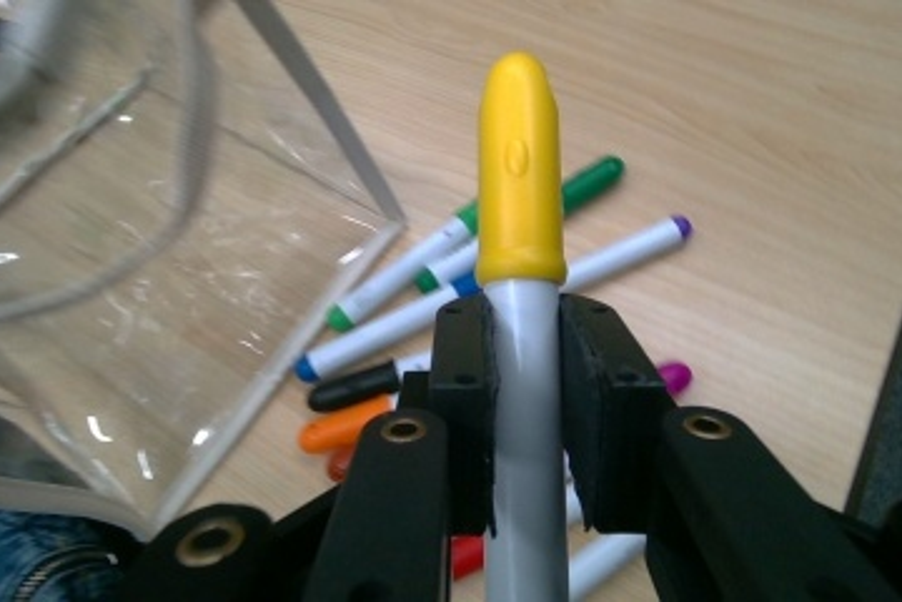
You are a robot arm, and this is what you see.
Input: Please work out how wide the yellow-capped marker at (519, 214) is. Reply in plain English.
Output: I'd say 1.9 cm.
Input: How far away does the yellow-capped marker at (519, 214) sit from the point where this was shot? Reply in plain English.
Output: The depth is 11.8 cm.
